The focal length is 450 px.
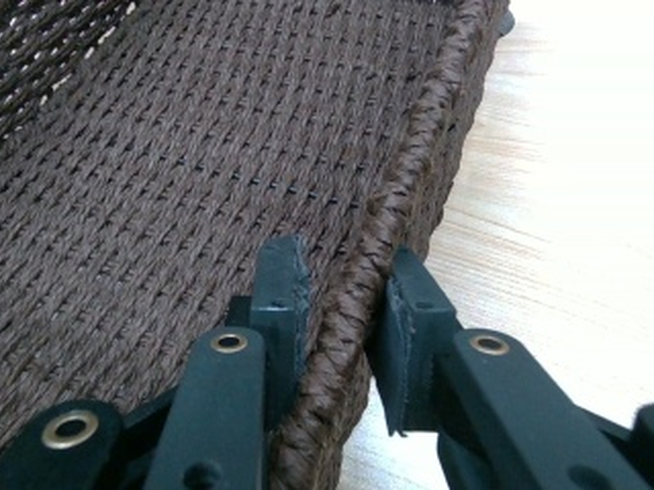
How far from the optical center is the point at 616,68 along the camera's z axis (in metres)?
0.279

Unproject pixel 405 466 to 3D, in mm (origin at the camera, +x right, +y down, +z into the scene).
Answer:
(30, 85, 172)

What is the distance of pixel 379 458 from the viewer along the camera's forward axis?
0.173 meters

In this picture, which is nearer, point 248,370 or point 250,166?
point 248,370

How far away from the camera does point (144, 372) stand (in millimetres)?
172

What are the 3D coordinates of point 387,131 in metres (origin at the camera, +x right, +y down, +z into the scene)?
(0.028, -0.054, 0.214)

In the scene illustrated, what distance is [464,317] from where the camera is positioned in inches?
7.94

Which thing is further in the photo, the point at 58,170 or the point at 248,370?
the point at 58,170

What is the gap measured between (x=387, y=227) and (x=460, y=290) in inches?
5.07

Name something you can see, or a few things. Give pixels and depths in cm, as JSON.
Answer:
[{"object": "basket floor", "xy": [115, 205], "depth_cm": 21.5}]

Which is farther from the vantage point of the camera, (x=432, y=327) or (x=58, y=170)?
(x=58, y=170)

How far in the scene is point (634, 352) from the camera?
0.192 m

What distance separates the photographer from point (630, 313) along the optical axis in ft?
0.657

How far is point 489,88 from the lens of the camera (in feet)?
0.900

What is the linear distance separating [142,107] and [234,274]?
126 mm

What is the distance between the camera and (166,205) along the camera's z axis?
0.212 m

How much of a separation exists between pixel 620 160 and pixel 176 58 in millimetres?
256

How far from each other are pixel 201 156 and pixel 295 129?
0.050 meters
